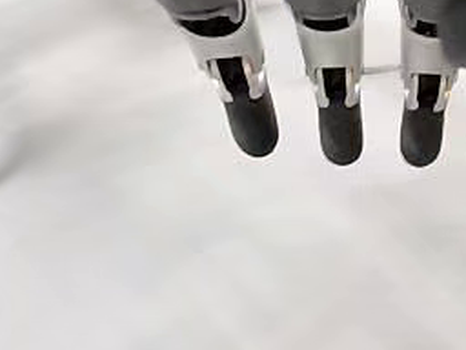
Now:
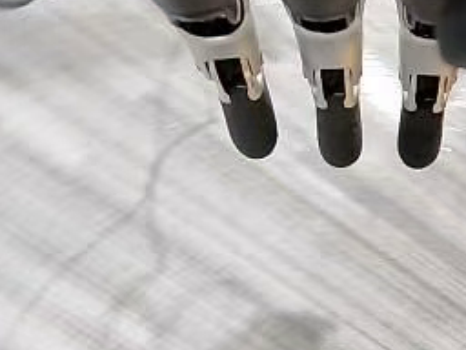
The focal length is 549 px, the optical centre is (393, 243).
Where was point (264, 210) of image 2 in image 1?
[415, 277]
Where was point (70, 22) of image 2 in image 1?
hidden
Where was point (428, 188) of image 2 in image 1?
out of view
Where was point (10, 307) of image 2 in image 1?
out of view
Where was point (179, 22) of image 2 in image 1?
on the gripper
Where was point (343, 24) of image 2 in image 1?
on the gripper
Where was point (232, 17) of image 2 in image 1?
on the gripper
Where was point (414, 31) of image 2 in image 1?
on the gripper
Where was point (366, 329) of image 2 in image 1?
out of view
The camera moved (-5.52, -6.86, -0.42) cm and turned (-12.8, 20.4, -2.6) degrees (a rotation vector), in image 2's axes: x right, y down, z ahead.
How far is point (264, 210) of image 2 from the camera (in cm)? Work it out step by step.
Same point in image 1: (415, 277)
Lens distortion: small
Corrected for the turn = (415, 277) rotated by (12.8, -20.4, 2.6) degrees = (213, 147)
Parallax in y = 147 - 210 = -63 px
Pixels from centre = 147 - 243 = -96 px
Depth = (focal length * move down - pixels from centre * move ahead) / parallax = (549 * (-6.86) - (-96) * (-0.42)) / (-63) = (-3766.14 - 40.32) / (-63) = -3806.46 / (-63) = 60.4 cm
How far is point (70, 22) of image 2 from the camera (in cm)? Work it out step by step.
Same point in image 1: hidden, so can't triangulate
Depth ≈ 58.8 cm
